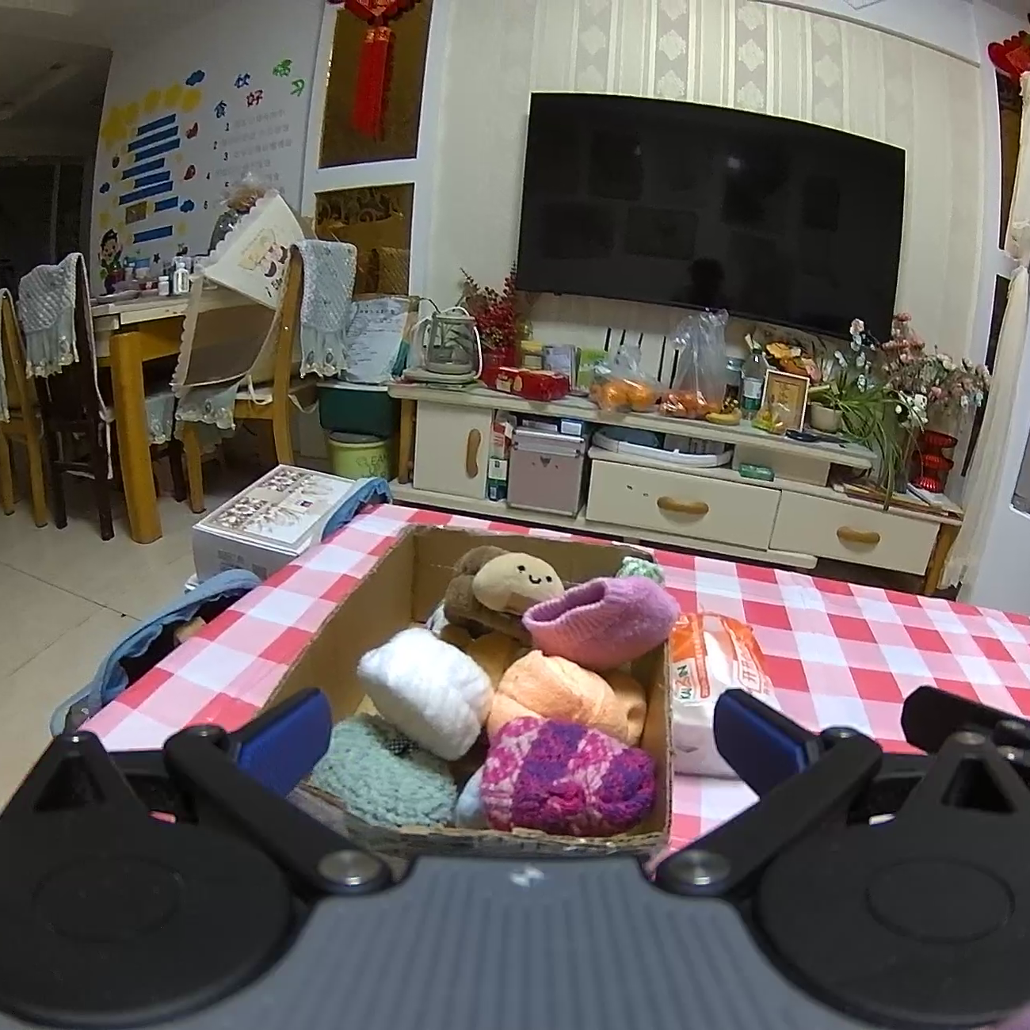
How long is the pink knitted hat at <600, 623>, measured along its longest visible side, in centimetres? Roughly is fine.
Roughly 8 cm.
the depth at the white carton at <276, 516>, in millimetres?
Roughly 718 mm.
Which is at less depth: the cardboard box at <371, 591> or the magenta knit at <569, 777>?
The magenta knit.
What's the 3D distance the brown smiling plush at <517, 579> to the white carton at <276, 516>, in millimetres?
Roughly 495 mm.
